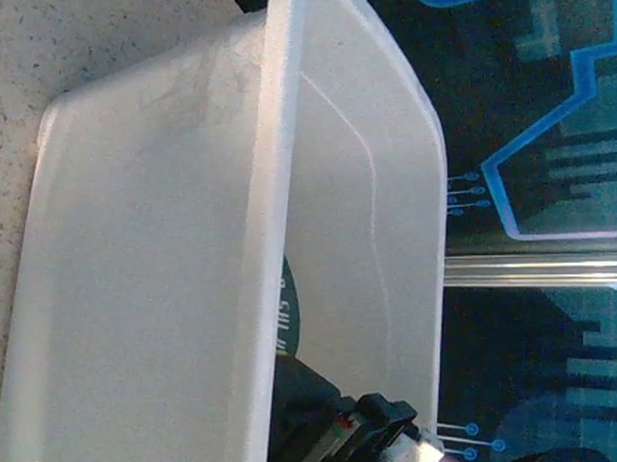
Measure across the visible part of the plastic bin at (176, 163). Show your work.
Physical size ≈ 26.5 cm
Edge pixels: (18, 287), (439, 309)
Size in pixels = √((439 − 18)² + (309 − 287)²) = 422 px
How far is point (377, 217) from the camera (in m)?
0.409
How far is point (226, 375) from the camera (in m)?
0.213
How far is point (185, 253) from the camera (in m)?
0.241
